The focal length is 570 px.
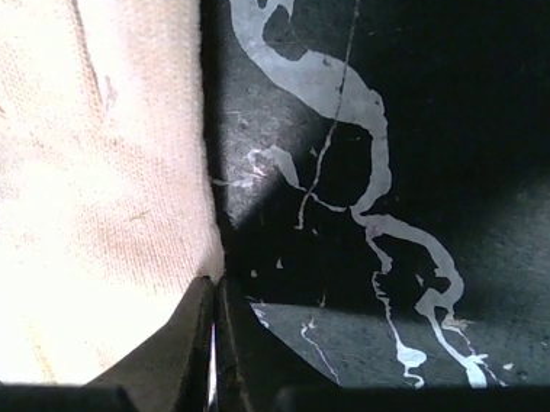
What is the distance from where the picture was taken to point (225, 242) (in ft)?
0.47

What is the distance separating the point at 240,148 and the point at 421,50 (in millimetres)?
43

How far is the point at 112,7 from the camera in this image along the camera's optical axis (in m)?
0.11

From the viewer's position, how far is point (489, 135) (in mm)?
106

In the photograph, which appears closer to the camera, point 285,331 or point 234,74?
point 234,74

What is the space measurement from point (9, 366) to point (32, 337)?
0.02 meters

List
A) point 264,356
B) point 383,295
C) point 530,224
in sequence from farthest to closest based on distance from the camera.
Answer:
point 383,295 > point 530,224 > point 264,356

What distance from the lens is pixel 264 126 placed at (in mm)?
120

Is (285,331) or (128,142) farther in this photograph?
(285,331)

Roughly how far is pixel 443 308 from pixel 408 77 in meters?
0.05

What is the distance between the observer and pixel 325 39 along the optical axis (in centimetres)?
10.6

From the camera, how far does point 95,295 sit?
15.4 cm

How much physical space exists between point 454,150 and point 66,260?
0.337 feet

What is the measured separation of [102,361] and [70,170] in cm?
6.4

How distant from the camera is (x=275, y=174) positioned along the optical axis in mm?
126

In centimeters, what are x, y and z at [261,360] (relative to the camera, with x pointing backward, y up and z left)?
(-8.9, -2.4, 0.2)

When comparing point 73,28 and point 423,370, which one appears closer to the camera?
point 73,28

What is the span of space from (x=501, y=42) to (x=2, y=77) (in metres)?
0.10

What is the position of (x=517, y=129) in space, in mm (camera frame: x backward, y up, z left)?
(-104, 13, -43)

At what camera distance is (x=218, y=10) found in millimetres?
110

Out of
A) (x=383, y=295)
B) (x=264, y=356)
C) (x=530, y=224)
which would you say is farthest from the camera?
(x=383, y=295)

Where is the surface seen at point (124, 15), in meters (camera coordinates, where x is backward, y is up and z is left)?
(-0.108, 0.037, 0.029)

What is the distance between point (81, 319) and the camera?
0.16 m
